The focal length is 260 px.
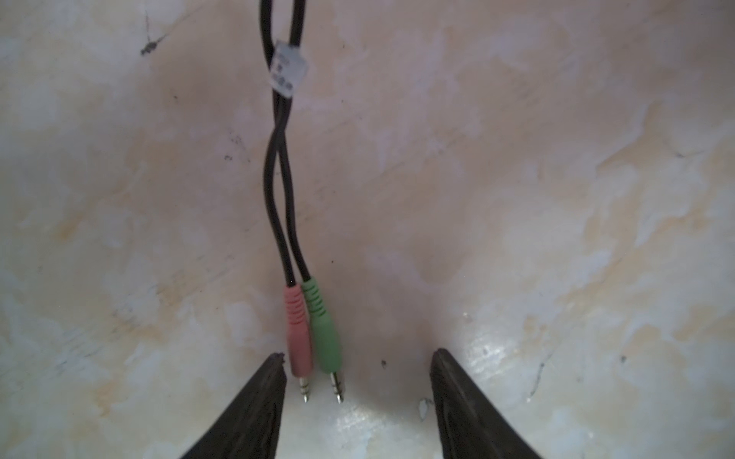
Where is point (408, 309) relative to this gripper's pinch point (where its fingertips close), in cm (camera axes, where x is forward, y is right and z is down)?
(0.5, 2.1, -1.7)

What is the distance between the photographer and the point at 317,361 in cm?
10.4

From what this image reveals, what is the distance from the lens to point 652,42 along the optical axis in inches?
3.48

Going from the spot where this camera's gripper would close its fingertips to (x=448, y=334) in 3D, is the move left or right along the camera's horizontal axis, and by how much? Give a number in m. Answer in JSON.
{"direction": "right", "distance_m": 0.036}

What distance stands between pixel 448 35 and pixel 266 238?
103 mm

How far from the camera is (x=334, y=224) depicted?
0.337ft

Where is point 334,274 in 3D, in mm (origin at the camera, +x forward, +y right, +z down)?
(103, -9, 21)

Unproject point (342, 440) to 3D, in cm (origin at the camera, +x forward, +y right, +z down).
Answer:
(10.3, -0.6, 8.3)

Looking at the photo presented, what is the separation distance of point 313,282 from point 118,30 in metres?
0.136

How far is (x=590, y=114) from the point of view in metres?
0.091

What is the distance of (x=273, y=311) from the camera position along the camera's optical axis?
0.106 m

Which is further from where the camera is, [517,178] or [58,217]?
[58,217]

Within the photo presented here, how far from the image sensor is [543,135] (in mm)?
93

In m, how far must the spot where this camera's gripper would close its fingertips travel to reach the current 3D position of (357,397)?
0.018

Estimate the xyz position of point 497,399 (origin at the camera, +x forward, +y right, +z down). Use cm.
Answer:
(9.5, 5.2, 6.3)

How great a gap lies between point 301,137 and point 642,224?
0.126 m

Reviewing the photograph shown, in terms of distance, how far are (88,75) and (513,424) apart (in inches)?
8.79

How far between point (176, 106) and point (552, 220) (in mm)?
156

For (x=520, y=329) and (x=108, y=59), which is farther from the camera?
(x=108, y=59)

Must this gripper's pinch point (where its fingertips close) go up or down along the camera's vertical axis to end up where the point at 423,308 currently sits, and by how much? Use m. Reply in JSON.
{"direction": "up", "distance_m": 0.018}

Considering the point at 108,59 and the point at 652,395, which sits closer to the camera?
the point at 652,395

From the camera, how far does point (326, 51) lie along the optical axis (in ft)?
0.337

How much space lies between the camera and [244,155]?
0.352ft

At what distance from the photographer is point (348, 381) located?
10.2 cm

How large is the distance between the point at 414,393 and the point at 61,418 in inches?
6.35
